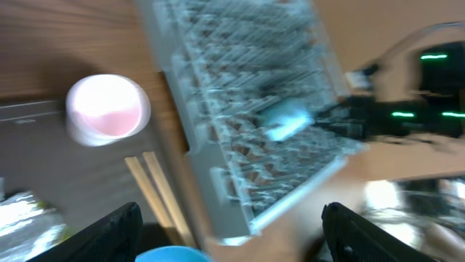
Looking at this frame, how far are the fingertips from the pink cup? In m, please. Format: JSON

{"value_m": 0.254}

